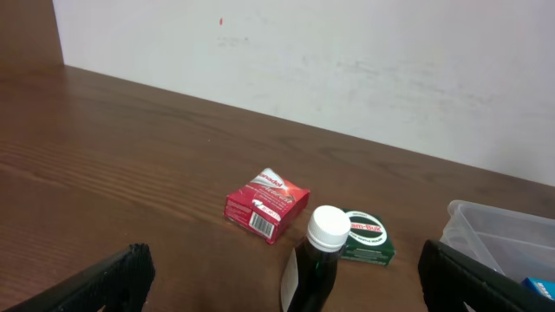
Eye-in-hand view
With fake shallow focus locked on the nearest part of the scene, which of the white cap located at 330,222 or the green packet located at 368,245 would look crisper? the white cap
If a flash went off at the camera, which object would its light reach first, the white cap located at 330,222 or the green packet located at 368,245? the white cap
